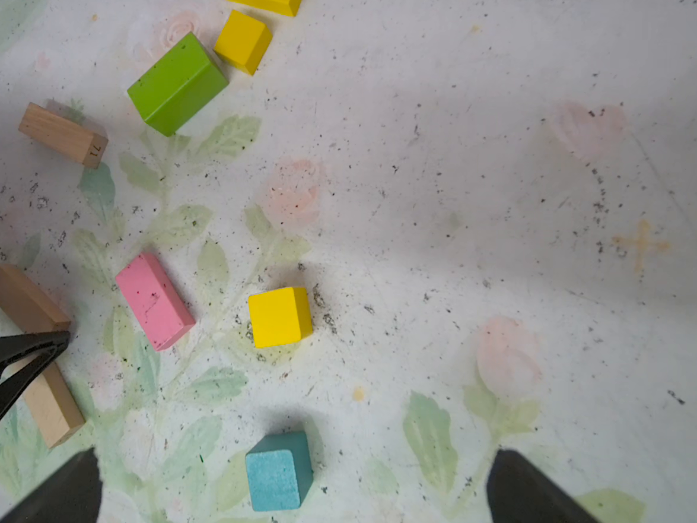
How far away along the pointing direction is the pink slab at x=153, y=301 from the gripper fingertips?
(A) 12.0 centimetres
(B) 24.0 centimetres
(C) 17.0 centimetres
C
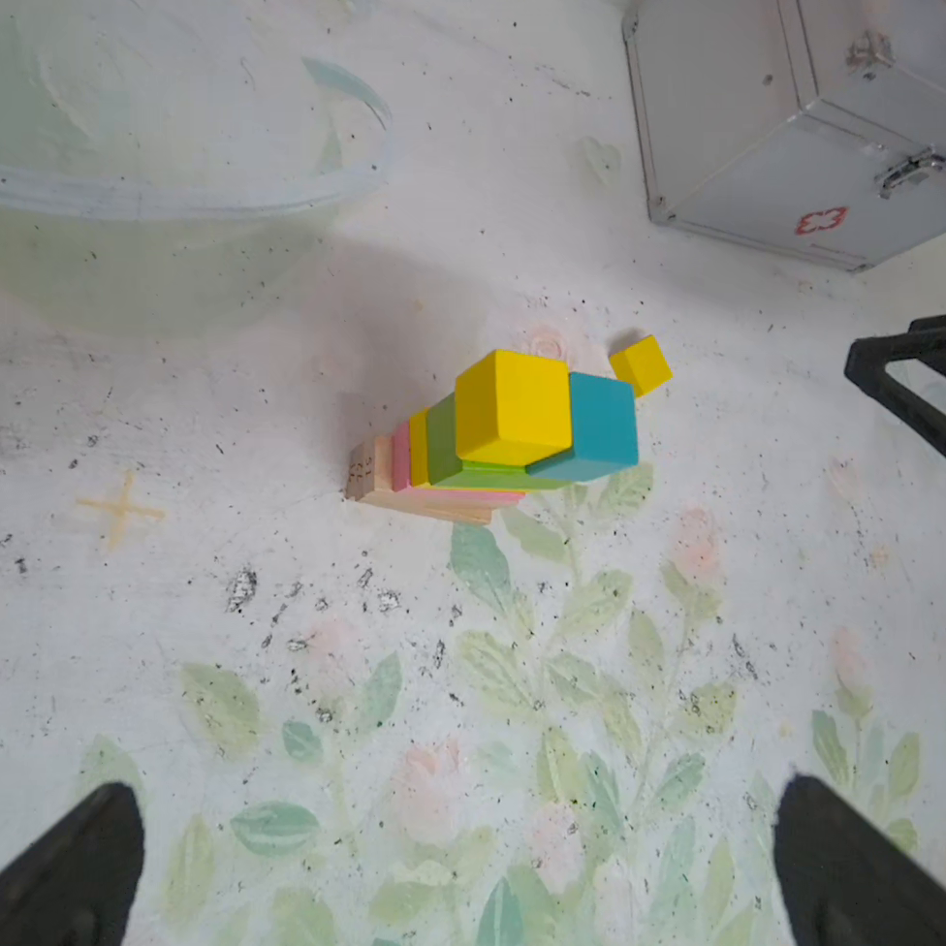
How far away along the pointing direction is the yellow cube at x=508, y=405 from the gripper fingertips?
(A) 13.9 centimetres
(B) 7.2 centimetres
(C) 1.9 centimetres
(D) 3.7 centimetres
A
